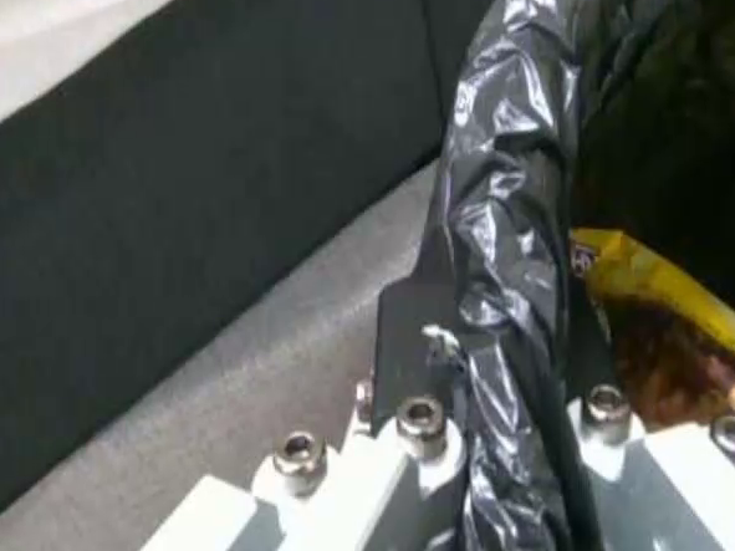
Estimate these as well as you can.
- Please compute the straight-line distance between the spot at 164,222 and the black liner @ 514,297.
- 194 mm
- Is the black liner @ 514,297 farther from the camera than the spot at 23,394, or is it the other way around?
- the spot at 23,394
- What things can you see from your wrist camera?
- I can see a shiny black plastic liner, a yellow and reddish-brown packet, a grey surface, a dark panel and parts of my gripper with metal bolts.
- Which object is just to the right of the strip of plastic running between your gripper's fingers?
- A packet with yellow and reddish-brown colouring is just to the right of the plastic.
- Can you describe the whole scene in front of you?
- My white and grey gripper parts, with their metal bolts, are along the bottom of the view, and a fold of shiny, wrinkled black plastic runs up between them. To the right is a dark area with a yellow and reddish-brown packet partly in view. To the left are a grey surface and a broad dark panel, with a pale patch in the top corner.
